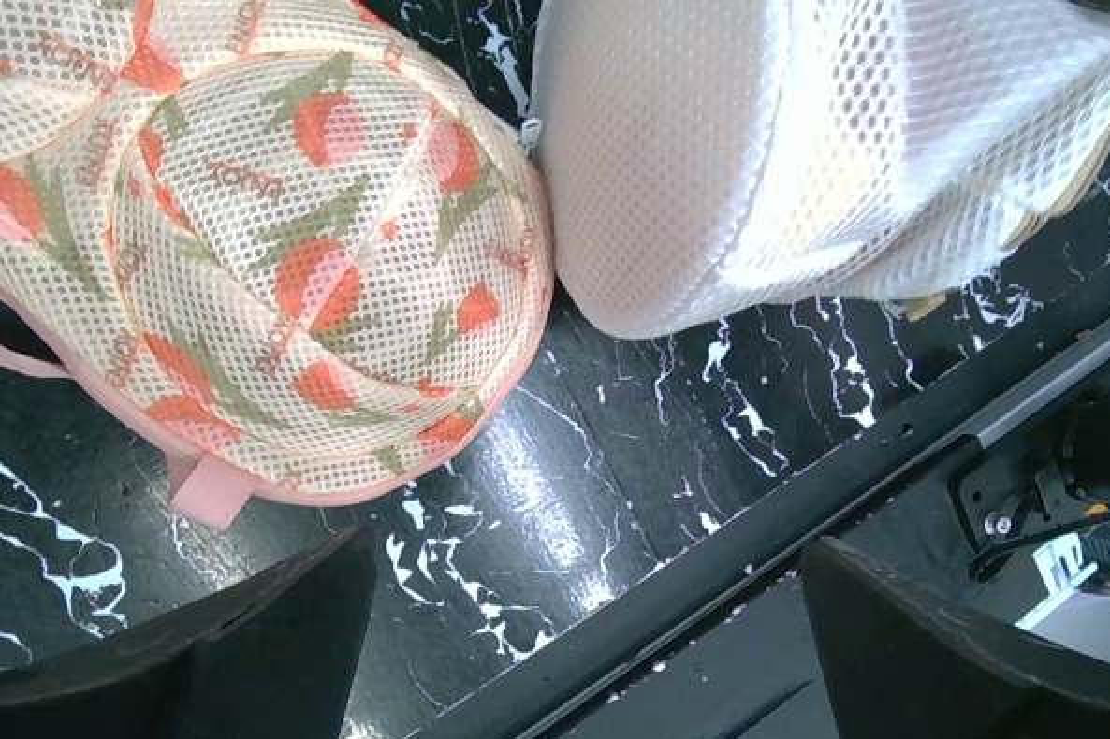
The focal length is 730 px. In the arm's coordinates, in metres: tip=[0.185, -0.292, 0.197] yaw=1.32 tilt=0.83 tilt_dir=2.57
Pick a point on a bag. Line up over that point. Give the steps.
Bag: pixel (745, 150)
Going straight down, the gripper lands at: (456, 461)
Gap right in the picture ≈ 0.064 m
Gap up in the picture ≈ 0.102 m
Picture right, in the arm's axes = (cos(yaw), sin(yaw)) = (cos(1.32), sin(1.32)) = (0.248, 0.969)
Picture up, in the arm's axes = (-sin(yaw), cos(yaw)) = (-0.969, 0.248)
Move = gap right * picture right + gap up * picture up = 0.064 * (0.248, 0.969) + 0.102 * (-0.969, 0.248) = (-0.083, 0.087) m
Target = tip + move = (0.185, -0.292) + (-0.083, 0.087) = (0.102, -0.205) m
Distance to move = sqrt((-0.083)^2 + 0.087^2) = 0.120 m
Lined up already (within 0.02 m)? 0.120 >= 0.02, so no
